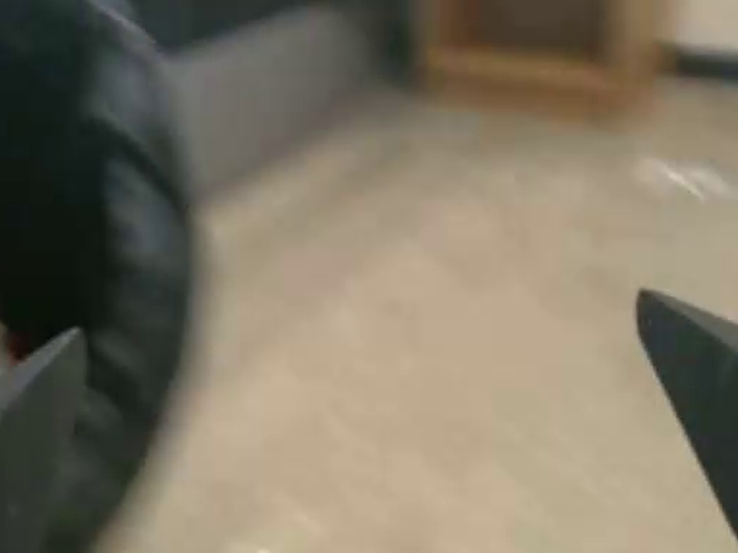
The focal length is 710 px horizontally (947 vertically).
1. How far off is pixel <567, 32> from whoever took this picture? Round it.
~147 cm
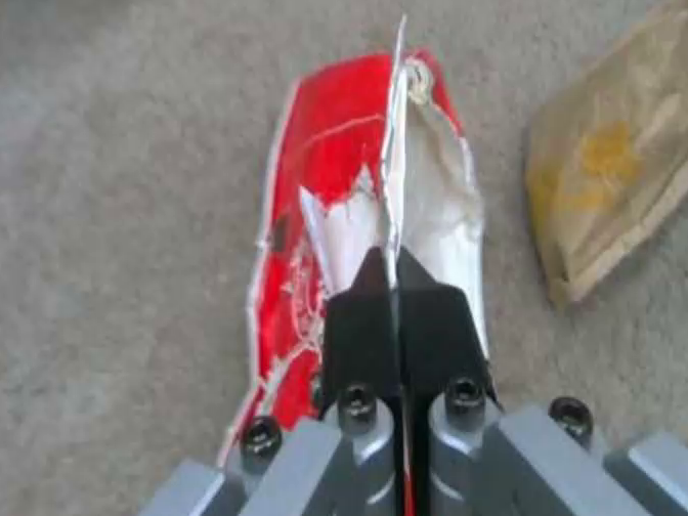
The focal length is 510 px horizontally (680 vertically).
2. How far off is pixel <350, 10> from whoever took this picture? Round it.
~27 cm
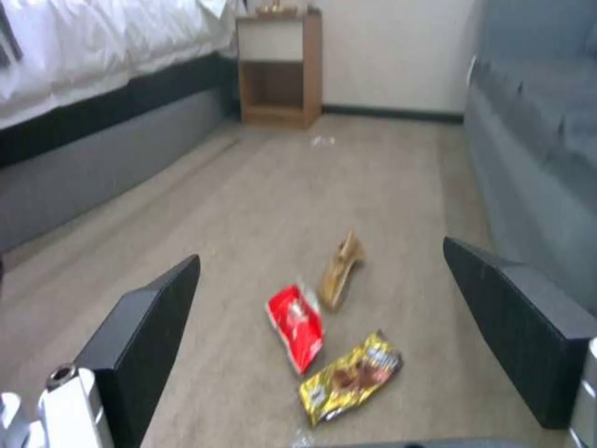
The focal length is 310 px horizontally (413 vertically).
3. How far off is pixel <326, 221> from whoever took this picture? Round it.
~96 cm
